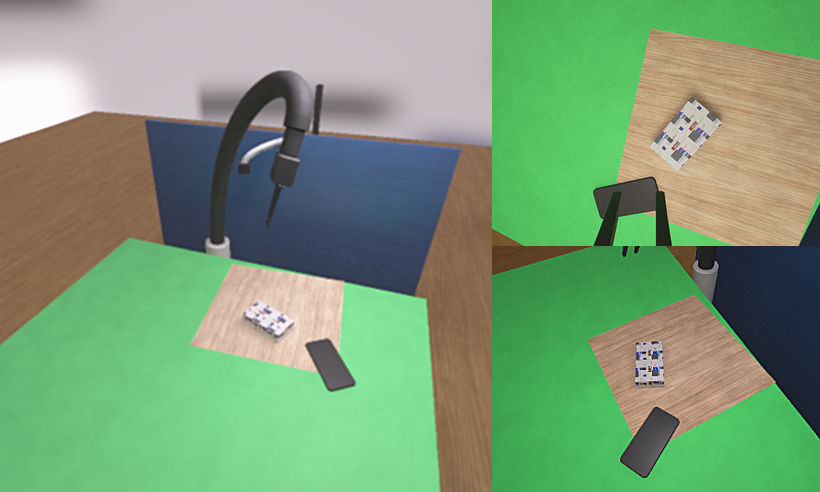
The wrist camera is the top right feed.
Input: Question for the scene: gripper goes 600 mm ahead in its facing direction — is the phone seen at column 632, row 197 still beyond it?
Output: No.
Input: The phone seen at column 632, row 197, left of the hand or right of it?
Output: Left.
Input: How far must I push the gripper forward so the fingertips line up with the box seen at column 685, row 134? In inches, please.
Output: 10.7 in.
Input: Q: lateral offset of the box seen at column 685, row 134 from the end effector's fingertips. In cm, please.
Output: Right: 6.7 cm.
